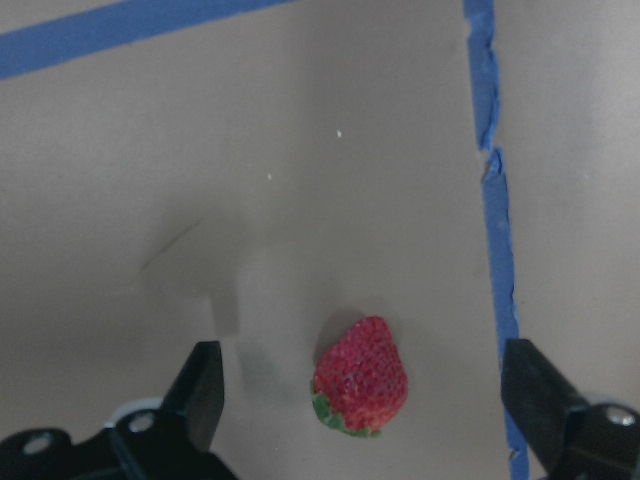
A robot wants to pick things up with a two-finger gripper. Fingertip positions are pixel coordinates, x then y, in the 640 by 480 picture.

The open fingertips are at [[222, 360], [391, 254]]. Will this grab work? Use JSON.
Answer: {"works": false, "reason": "misses"}

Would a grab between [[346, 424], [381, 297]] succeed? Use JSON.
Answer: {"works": true}

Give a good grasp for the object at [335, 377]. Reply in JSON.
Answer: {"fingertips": [[288, 318], [407, 410]]}

